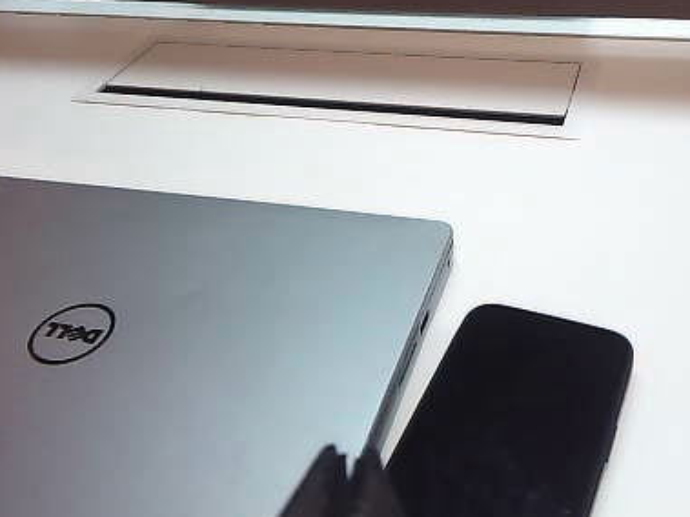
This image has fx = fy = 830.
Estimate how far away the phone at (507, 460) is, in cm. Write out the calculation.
True span ≈ 7.9 cm
Opposite edges: (406, 429), (596, 488)
Span in the image = √((596 − 406)² + (488 − 429)²) = 199 px
Distance from the camera = focal length × true span / span in the image = 830 × 7.9 / 199 = 32.9 cm
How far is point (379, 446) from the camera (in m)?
0.34
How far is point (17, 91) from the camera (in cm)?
67.6
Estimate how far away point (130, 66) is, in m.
0.70
